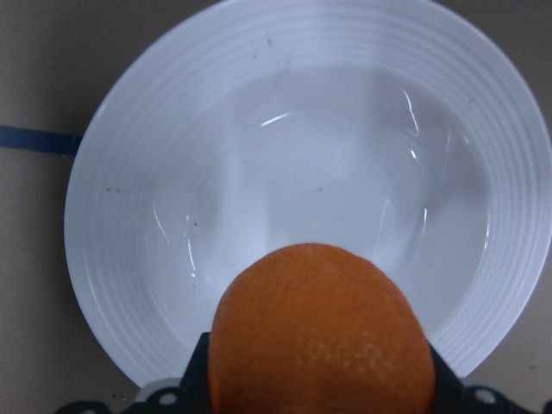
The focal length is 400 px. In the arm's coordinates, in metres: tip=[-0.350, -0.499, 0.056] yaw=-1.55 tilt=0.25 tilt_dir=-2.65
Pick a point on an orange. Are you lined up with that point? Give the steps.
Orange: at (316, 335)
Spot straight below the gripper: (290, 285)
Error right in the picture ≈ -0.007 m (measured in the arm's xy plane; from this camera angle, the point appears right of the landing spot)
Error up in the picture ≈ 0.041 m (measured in the arm's xy plane; from this camera angle, the point appears below the landing spot)
Picture right, in the arm's axes = (cos(yaw), sin(yaw)) = (cos(-1.55), sin(-1.55)) = (0.021, -1.000)
Picture up, in the arm's axes = (-sin(yaw), cos(yaw)) = (1.000, 0.021)
Move = error right × picture right + error up × picture up = -0.007 × (0.021, -1.000) + 0.041 × (1.000, 0.021) = (0.041, 0.008) m
Target = tip + move = (-0.350, -0.499) + (0.041, 0.008) = (-0.309, -0.491) m
Length of the move = √(0.041² + 0.008²) = 0.042 m
Lined up (within 0.02 m)? 0.042 ≥ 0.02, so no
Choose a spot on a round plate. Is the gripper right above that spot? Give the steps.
Round plate: at (366, 127)
Spot straight below the gripper: (290, 285)
Error right in the picture ≈ 0.034 m
Error up in the picture ≈ 0.082 m
Picture right, in the arm's axes = (cos(yaw), sin(yaw)) = (cos(-1.55), sin(-1.55)) = (0.021, -1.000)
Picture up, in the arm's axes = (-sin(yaw), cos(yaw)) = (1.000, 0.021)
Move = error right × picture right + error up × picture up = 0.034 × (0.021, -1.000) + 0.082 × (1.000, 0.021) = (0.083, -0.032) m
Target = tip + move = (-0.350, -0.499) + (0.083, -0.032) = (-0.267, -0.531) m
Length of the move = √(0.083² + (-0.032)²) = 0.089 m
Lined up (within 0.02 m)? 0.089 ≥ 0.02, so no
